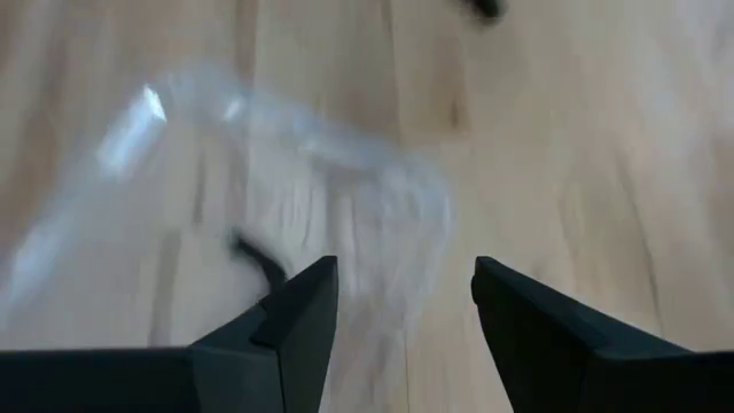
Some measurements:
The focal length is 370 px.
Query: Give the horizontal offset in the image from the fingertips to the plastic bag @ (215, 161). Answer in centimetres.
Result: Roughly 10.0cm to the left for the plastic bag @ (215, 161).
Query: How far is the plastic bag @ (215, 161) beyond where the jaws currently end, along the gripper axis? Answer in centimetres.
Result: 10.9cm from the fingertips.
